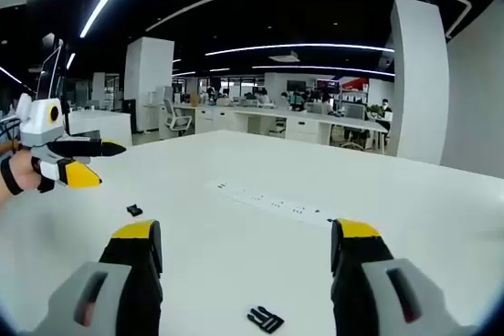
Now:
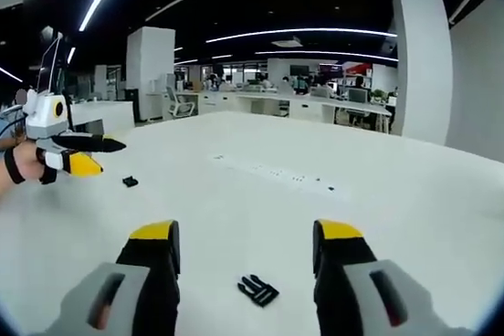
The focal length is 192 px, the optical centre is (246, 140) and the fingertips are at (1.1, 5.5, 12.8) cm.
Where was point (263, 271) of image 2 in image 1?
[269, 303]
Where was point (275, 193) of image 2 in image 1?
[277, 225]
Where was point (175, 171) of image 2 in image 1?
[177, 199]
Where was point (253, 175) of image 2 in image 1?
[255, 207]
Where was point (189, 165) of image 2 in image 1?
[190, 194]
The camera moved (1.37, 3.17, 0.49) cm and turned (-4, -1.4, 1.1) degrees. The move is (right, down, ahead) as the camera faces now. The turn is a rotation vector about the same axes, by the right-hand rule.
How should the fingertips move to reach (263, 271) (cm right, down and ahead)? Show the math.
Match in image 1: (269, 303)
Lens distortion: too large to triangulate
Depth ≈ 13.8 cm
Right of the camera ≈ 1.5 cm
Down from the camera ≈ 11.4 cm
Offset = (right, down, depth) - fingertips = (1.5, 11.4, 13.8) - (1.1, 5.5, 12.8) = (0.4, 5.9, 1.0) cm
Between the fingers? no
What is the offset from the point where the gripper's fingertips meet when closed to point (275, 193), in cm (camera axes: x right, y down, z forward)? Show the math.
Match in image 1: (277, 225)
Lens distortion: too large to triangulate
Depth ≈ 26.9 cm
Right of the camera ≈ 4.2 cm
Down from the camera ≈ 7.7 cm
Offset = (right, down, depth) - fingertips = (4.2, 7.7, 26.9) - (1.1, 5.5, 12.8) = (3.1, 2.2, 14.1) cm
Between the fingers? no
